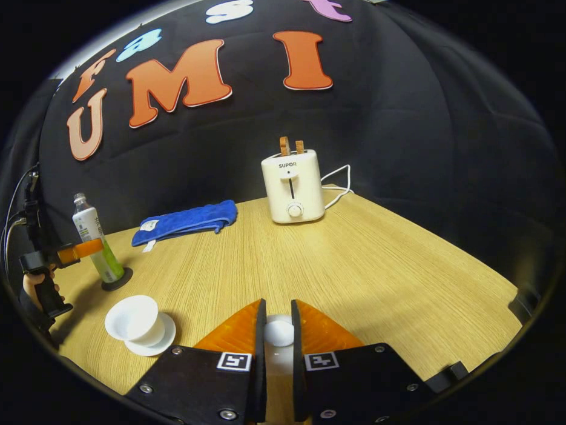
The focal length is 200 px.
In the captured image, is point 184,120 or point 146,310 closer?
point 146,310

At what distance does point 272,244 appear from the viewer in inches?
14.39

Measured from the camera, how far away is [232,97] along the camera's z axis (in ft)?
1.60

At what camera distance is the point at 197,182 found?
0.61 metres

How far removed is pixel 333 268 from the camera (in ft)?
0.85

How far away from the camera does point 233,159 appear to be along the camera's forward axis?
0.59m

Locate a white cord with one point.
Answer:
[350,178]

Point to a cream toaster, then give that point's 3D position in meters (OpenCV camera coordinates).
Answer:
(293, 185), at (0.023, -0.064, 0.395)

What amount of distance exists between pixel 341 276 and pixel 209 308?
0.18 meters

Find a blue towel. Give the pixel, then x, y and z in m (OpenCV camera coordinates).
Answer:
(186, 223), at (-0.274, 0.034, 0.504)

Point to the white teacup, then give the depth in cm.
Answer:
(132, 318), 12.7 cm

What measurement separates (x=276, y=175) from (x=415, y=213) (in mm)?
517

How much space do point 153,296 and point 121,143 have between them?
23.95 inches

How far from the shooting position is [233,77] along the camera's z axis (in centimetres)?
44.8

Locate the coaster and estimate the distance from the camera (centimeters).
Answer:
(121,281), 27.8 centimeters

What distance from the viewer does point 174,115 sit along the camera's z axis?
478 mm

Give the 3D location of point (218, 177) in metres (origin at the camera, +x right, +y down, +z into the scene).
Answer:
(-0.213, -0.134, 0.614)

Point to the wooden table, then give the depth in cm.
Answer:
(371, 267), 23.9 cm

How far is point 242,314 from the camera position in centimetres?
11.1

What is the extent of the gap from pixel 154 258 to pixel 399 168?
779 millimetres

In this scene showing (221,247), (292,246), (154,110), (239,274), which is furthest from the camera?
(154,110)

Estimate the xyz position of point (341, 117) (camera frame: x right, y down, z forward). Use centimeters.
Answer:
(19.7, -35.9, 56.0)

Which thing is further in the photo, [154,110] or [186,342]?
[154,110]
